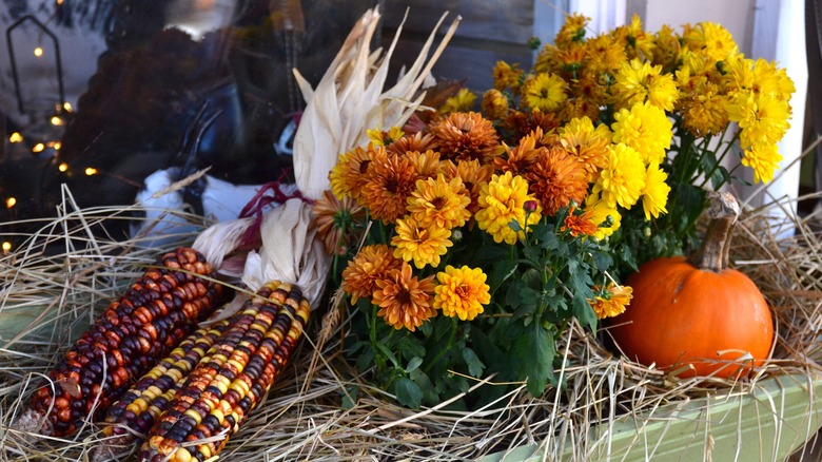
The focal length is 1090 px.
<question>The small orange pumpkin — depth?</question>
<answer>0.826 m</answer>
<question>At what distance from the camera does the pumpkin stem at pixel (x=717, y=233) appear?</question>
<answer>0.843 m</answer>
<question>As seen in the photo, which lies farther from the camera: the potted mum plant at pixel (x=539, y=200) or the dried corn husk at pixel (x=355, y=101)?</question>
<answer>the dried corn husk</answer>
